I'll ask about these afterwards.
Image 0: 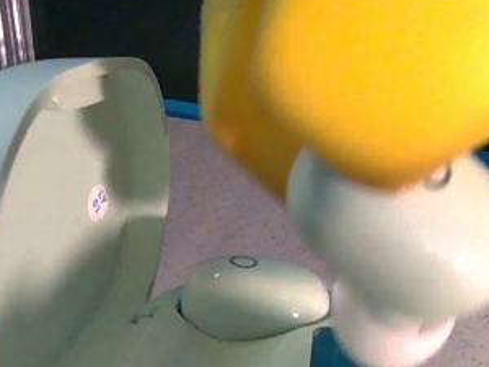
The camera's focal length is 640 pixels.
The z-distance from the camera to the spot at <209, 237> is 47.7 centimeters.
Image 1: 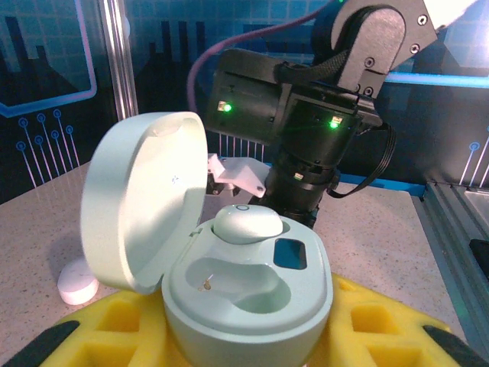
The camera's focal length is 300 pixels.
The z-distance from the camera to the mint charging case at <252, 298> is 7.3 centimeters.
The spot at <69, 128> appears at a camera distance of 63.7 centimeters.
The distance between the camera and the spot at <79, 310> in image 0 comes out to 9.2 centimeters.
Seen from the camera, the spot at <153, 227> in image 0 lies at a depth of 11.0 centimeters.
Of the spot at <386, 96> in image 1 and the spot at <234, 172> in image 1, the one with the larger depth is the spot at <386, 96> in image 1.
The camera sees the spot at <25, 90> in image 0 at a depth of 6.7 centimeters.
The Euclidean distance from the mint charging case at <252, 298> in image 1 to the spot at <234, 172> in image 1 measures 23.4 centimeters.
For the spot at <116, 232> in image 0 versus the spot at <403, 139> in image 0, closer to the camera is the spot at <403, 139> in image 0.
